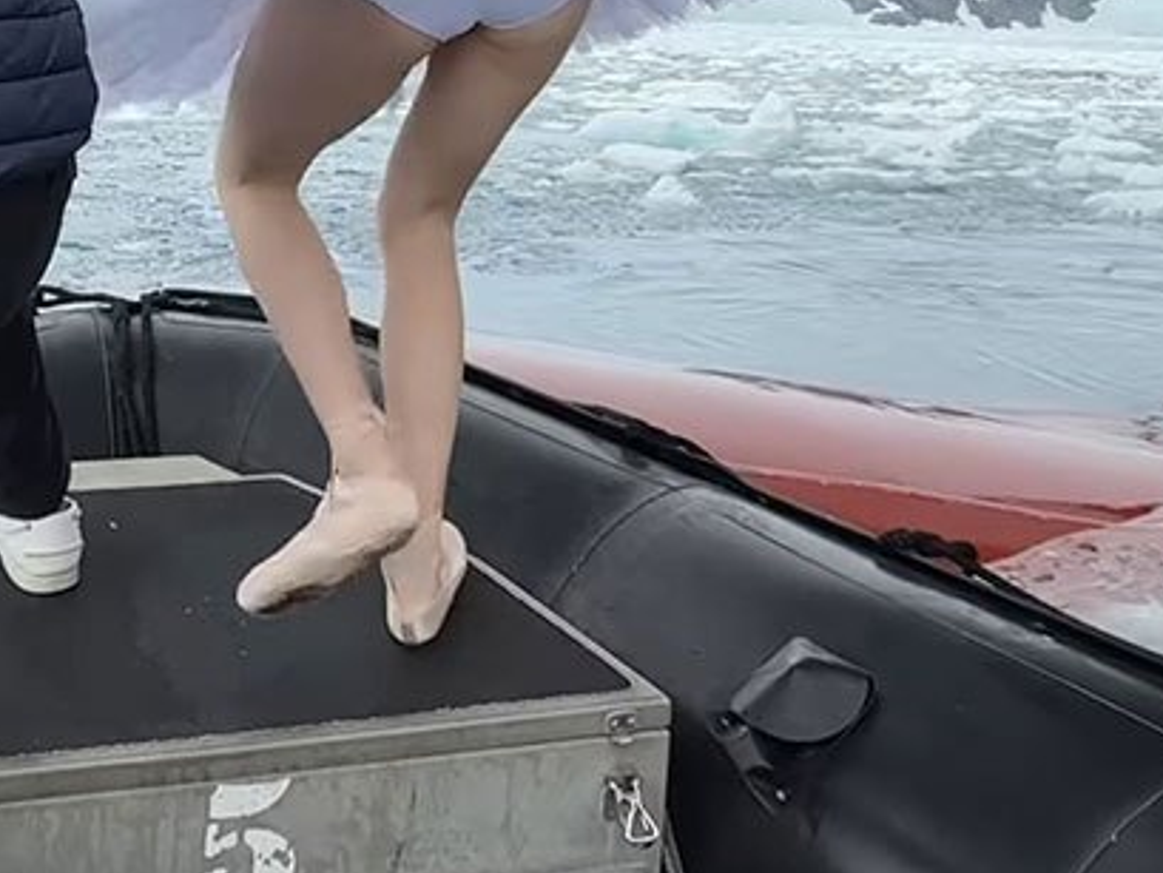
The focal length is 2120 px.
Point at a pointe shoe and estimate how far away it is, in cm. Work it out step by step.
Position in the image: (334, 544)
Edges: (243, 609), (413, 490)
Span in pixels = sqrt((413 - 243)^2 + (609 - 490)^2) = 208 px
True span ≈ 21.4 cm
Distance from the camera = focal length * true span / span in pixels = 2120 * 21.4 / 208 = 218.1 cm
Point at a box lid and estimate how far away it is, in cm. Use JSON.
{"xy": [163, 666], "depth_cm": 230.9}
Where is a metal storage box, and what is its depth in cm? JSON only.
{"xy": [177, 746], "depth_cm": 213.3}
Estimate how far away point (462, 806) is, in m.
2.209
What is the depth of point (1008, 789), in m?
2.099
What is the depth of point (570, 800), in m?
2.236
